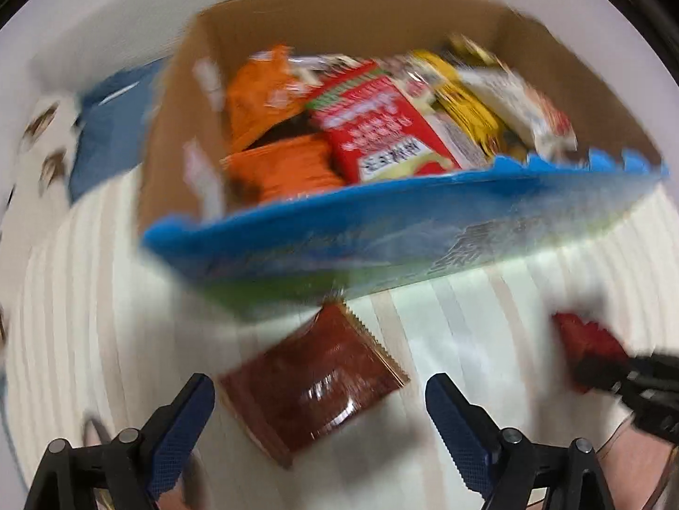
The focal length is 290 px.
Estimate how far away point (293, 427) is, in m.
0.149
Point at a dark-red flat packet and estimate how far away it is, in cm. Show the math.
Location: (312, 389)
Endpoints: (281, 340), (341, 426)
Apparent size = sqrt((341 - 281)**2 + (426 - 340)**2) = 105 px
Real size ~ 6.0 cm
Depth = focal length * real size / apparent size = 290 * 6.0 / 105 = 16.6 cm
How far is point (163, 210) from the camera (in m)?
0.089
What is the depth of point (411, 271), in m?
0.142
